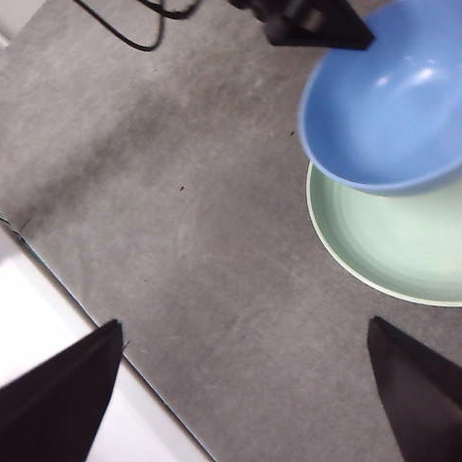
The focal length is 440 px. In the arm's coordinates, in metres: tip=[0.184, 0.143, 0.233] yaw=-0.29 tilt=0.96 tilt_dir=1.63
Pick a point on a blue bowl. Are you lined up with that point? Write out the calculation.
Blue bowl: at (400, 116)
Spot straight below the gripper: (382, 413)
Gap right in the image ≈ 0.050 m
Gap up in the image ≈ 0.189 m
Image right, in the arm's axes = (cos(yaw), sin(yaw)) = (cos(-0.29), sin(-0.29)) = (0.958, -0.286)
Image up, in the arm's axes = (-sin(yaw), cos(yaw)) = (0.286, 0.958)
Move = gap right × image right + gap up × image up = 0.050 × (0.958, -0.286) + 0.189 × (0.286, 0.958) = (0.102, 0.167) m
Goal = tip + move = (0.184, 0.143) + (0.102, 0.167) = (0.286, 0.310) m
Distance to move = √(0.102² + 0.167²) = 0.196 m
Lined up (within 0.02 m)? 0.196 ≥ 0.02, so no
